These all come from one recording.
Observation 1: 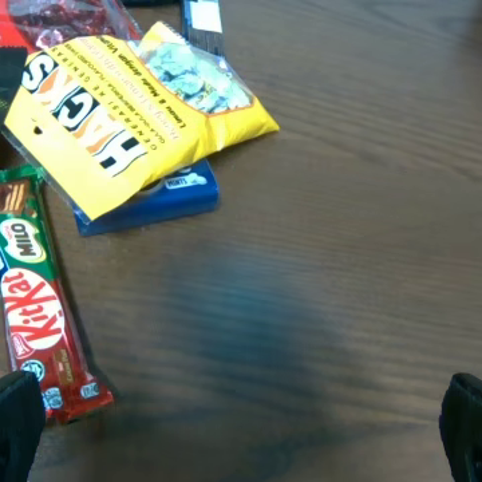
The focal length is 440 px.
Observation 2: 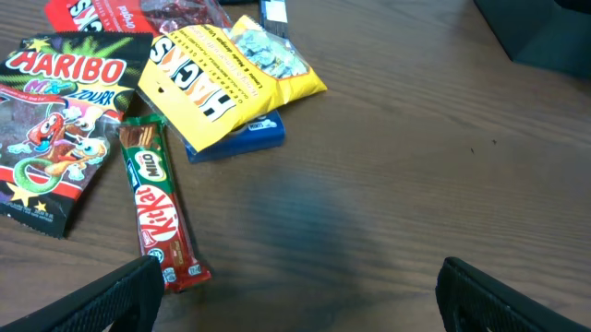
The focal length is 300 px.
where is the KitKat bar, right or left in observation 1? left
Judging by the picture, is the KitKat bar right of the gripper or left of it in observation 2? left
